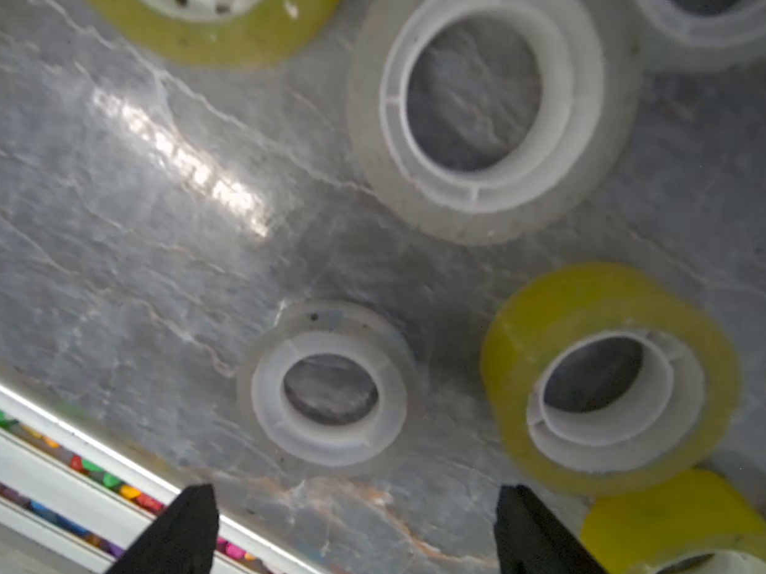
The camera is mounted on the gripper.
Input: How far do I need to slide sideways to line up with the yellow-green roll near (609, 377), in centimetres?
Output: Maybe 6.6 centimetres right.
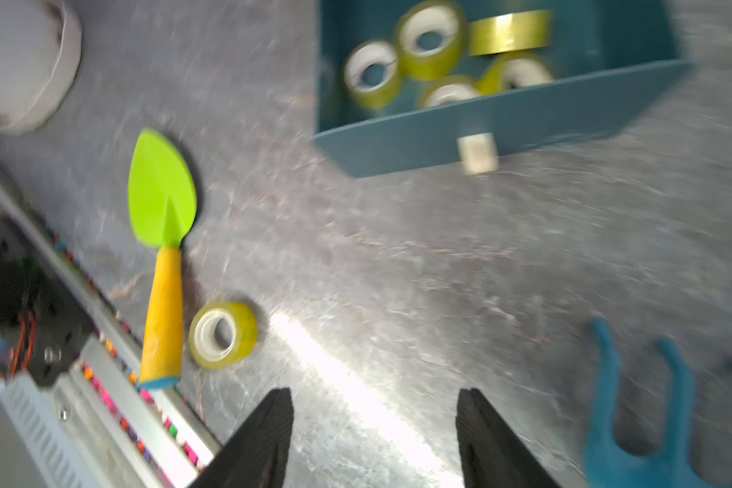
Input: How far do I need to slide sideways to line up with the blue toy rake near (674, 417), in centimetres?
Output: Maybe 14.8 centimetres right.
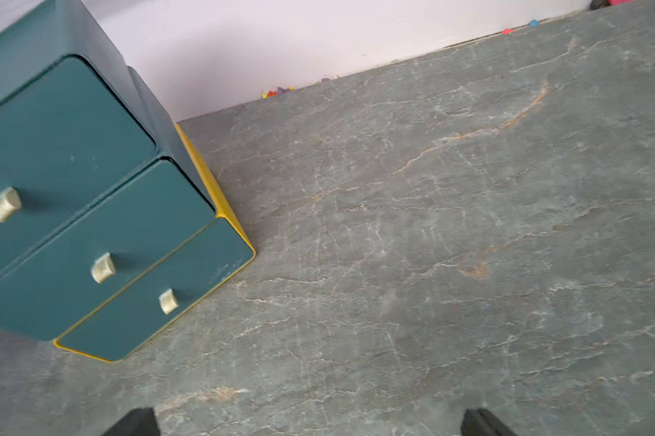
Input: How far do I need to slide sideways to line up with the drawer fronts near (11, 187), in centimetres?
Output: Maybe 18.3 centimetres left.
